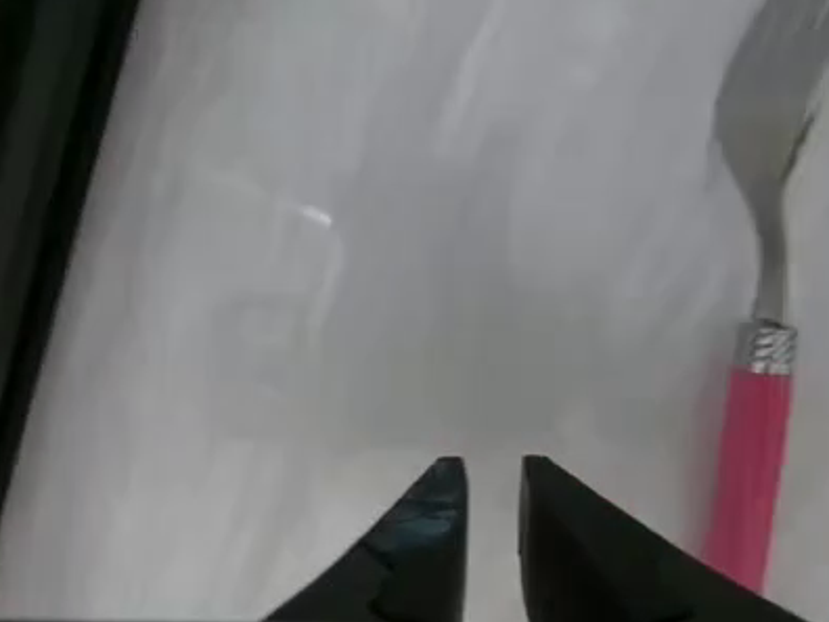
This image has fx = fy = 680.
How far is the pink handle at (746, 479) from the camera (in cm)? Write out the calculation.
Actual size ≈ 1.1 cm
Edges: (719, 475), (777, 484)
Size in pixels = √((777 − 719)² + (484 − 475)²) = 59 px
Distance = focal length × actual size ÷ size in pixels = 680 × 1.1 ÷ 59 = 12.7 cm
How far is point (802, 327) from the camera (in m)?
0.14
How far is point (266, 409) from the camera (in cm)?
14.1
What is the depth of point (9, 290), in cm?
13.0
